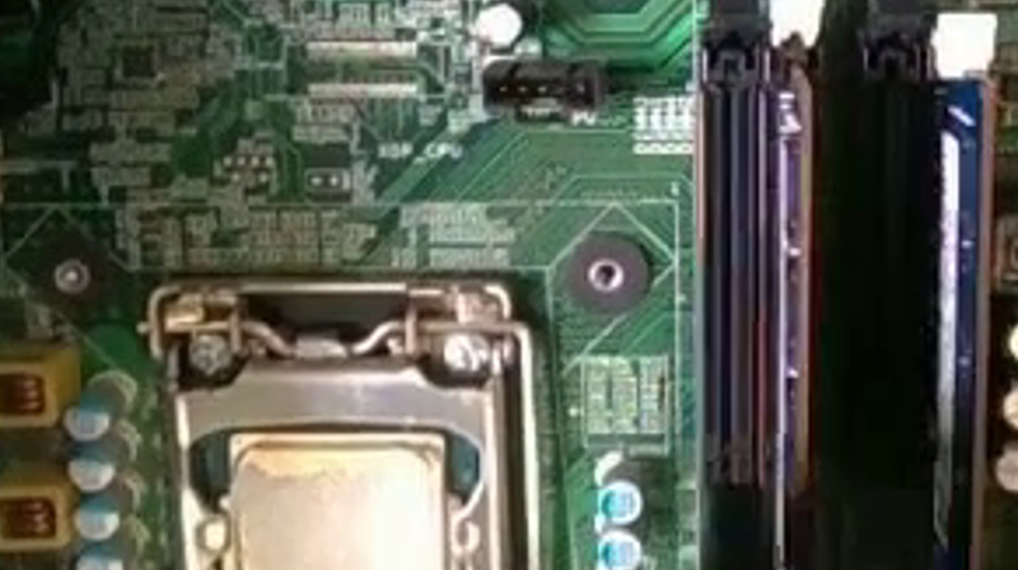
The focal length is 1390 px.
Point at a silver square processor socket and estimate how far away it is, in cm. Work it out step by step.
Pixel: (334, 568)
Opposite edges: (232, 542), (449, 542)
Size in the image = 449 - 232 = 217 px
True size ≈ 3.1 cm
Depth = focal length × true size / size in the image = 1390 × 3.1 / 217 = 19.9 cm
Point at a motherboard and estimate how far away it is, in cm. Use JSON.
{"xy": [110, 326], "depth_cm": 19.5}
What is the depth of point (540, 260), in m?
0.194
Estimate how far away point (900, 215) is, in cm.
17.5
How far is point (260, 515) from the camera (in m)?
0.194
